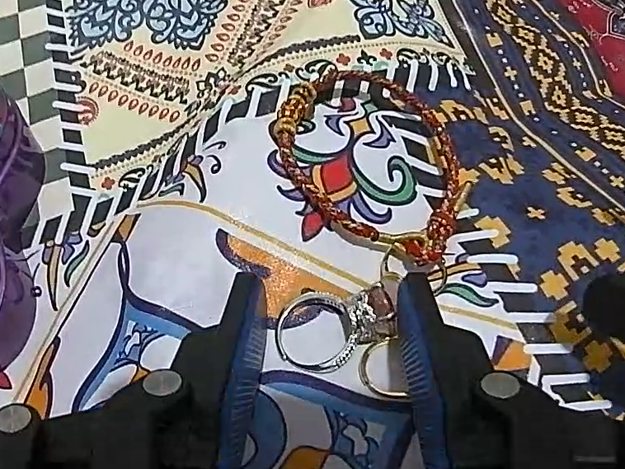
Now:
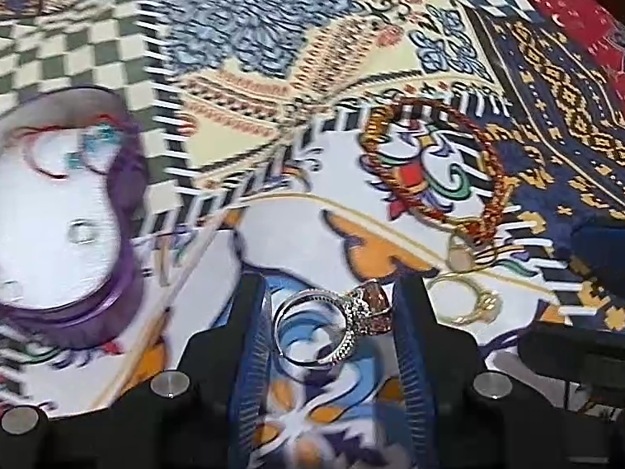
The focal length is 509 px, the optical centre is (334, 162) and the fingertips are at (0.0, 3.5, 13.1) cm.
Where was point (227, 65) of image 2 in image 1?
[136, 36]
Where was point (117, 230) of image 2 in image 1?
out of view
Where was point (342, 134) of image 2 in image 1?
[253, 122]
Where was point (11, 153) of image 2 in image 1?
out of view
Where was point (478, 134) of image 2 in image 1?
[427, 116]
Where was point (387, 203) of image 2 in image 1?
[300, 217]
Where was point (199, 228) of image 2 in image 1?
[92, 239]
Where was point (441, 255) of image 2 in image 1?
[372, 282]
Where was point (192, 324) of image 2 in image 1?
[78, 359]
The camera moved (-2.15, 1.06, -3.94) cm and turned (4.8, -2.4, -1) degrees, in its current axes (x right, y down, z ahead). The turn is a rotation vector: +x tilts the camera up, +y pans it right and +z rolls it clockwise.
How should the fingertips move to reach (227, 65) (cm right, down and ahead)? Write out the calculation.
Same point in image 1: (136, 36)
Lens distortion: too large to triangulate
Depth ~ 24.7 cm
Right of the camera = (x - centre x) * depth / focal length = (227 - 334) * 24.7 / 509 = -5.2 cm
Down from the camera = (y - centre y) * depth / focal length = (65 - 162) * 24.7 / 509 = -4.7 cm
From the fingertips = (right, down, depth) - fingertips = (-5.2, -4.7, 24.7) - (0.0, 3.5, 13.1) = (-5.2, -8.2, 11.6) cm
Would closing now pinch that exact spot? no
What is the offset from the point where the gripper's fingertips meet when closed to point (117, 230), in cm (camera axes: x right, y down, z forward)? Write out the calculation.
Same point in image 1: out of view, so can't triangulate
Depth ~ 15.9 cm
Right of the camera ~ -7.3 cm
Down from the camera ~ 2.3 cm
From the fingertips = (right, down, depth) - fingertips = (-7.3, 2.3, 15.9) - (0.0, 3.5, 13.1) = (-7.3, -1.2, 2.8) cm
Would closing now pinch that exact spot? no
